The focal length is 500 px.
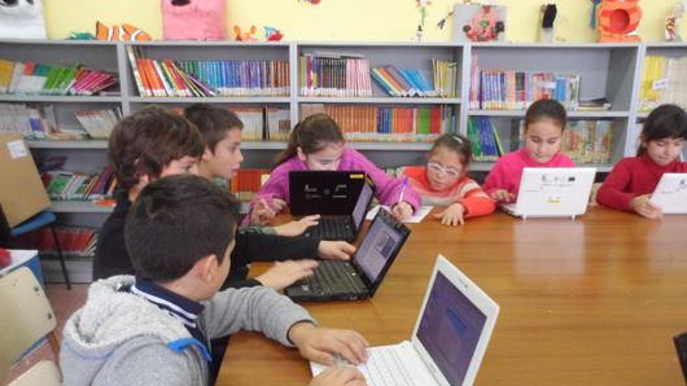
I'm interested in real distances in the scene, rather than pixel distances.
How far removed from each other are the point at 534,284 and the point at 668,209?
99cm

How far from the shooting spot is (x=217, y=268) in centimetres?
89

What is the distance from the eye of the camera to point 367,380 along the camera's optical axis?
867 millimetres

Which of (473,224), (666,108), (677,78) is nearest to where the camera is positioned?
(473,224)

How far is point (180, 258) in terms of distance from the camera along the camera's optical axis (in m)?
0.85

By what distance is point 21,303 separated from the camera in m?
1.36

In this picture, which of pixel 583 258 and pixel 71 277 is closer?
pixel 583 258

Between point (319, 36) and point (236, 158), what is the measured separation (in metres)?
1.55

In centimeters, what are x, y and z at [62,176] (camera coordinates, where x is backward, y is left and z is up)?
(-335, 190, 11)

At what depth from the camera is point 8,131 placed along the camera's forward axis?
3.21m

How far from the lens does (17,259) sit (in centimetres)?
244

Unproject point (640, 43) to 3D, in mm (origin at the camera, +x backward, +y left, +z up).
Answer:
(-2961, -1775, 893)

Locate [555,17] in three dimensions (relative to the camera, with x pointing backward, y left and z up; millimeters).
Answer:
(-3136, -1340, 1111)

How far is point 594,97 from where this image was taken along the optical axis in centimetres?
336

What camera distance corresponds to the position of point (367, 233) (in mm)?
1326

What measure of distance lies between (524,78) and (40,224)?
3.12m

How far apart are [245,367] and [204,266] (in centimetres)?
20

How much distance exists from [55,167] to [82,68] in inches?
30.6

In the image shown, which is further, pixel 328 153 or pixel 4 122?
pixel 4 122

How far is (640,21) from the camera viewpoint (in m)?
3.20

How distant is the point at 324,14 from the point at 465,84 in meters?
1.01

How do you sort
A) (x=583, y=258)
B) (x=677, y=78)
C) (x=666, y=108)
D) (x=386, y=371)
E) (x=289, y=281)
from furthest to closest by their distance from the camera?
(x=677, y=78)
(x=666, y=108)
(x=583, y=258)
(x=289, y=281)
(x=386, y=371)

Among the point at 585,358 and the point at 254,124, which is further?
the point at 254,124
